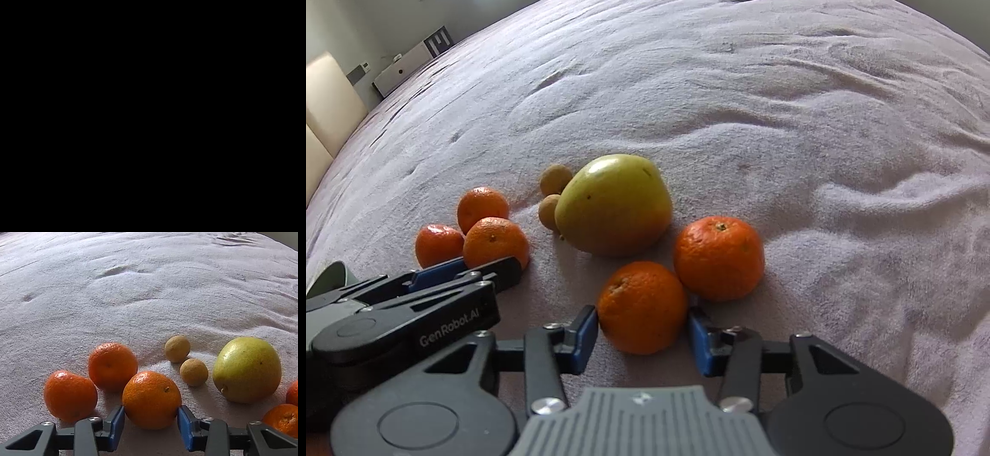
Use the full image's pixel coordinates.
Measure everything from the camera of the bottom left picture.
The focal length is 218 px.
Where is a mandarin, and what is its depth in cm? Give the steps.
Position in the image: (151, 399)
Endpoints: (138, 426), (163, 374)
Size in pixels = sqrt((163 - 138)^2 + (426 - 374)^2) = 58 px
True size ≈ 4.1 cm
Distance from the camera = focal length * true size / size in pixels = 218 * 4.1 / 58 = 15.4 cm
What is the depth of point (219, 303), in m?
0.297
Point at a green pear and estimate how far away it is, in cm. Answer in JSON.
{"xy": [247, 369], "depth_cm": 16.2}
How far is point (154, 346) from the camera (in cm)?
23.9
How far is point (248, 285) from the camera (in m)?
0.350
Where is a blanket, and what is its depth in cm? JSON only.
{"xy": [152, 280], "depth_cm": 35.1}
